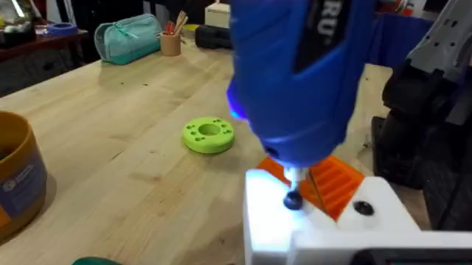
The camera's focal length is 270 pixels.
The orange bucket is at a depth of 27.2 cm.
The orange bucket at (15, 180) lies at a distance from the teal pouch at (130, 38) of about 53.5 cm.
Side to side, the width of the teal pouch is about 11.6 cm.
